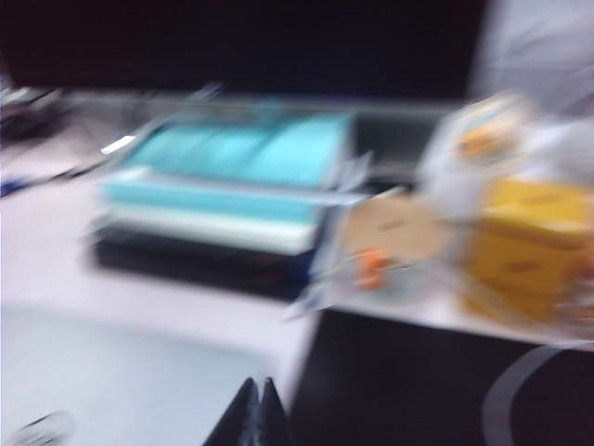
Question: Give me the range from the camera to point <368, 23>.
Answer: Approximately 35.0 centimeters

Question: From point <497, 256>, how far is point <153, 212>?
Answer: Approximately 36.0 centimeters

Question: What's the depth to point <153, 212>?
Answer: Approximately 48.1 centimeters

Question: Along the viewing direction, how far away is point <258, 250>?
Answer: Approximately 45.9 centimeters

Question: From the viewpoint of this shot, is point <90, 216> under 25 centimeters away? (yes/no)
Answer: No

Question: Checking: how far is point <473, 155> from my camera right now?
Answer: Approximately 39.9 centimeters

Question: I need to know if point <459, 149> is closer than 80 centimeters to the camera. (yes/no)
Answer: Yes

Question: From this vantage point, how far off is point <497, 256>?
Answer: Approximately 37.6 centimeters

